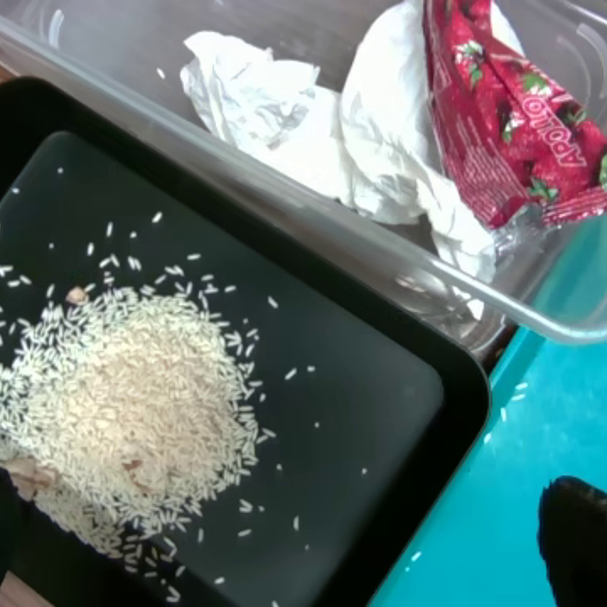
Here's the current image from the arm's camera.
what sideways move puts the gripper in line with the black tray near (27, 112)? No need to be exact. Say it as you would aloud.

one hundred twenty-eight millimetres left

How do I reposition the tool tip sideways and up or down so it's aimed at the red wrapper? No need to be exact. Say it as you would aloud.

ninety-five millimetres right / thirty-two millimetres up

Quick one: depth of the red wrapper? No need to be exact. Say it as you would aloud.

two hundred ten millimetres

